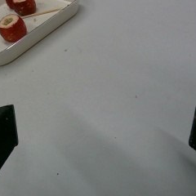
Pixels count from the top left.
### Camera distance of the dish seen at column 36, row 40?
~7.5 inches

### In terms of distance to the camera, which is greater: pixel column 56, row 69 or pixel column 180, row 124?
pixel column 56, row 69

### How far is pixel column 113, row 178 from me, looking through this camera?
~4.1 inches

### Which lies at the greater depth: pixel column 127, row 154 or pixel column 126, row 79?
pixel column 126, row 79

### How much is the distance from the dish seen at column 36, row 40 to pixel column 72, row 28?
~1.7 inches

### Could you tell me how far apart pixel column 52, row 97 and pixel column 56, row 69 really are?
~1.3 inches

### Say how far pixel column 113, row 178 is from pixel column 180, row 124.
~2.2 inches

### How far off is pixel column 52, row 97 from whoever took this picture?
~5.8 inches

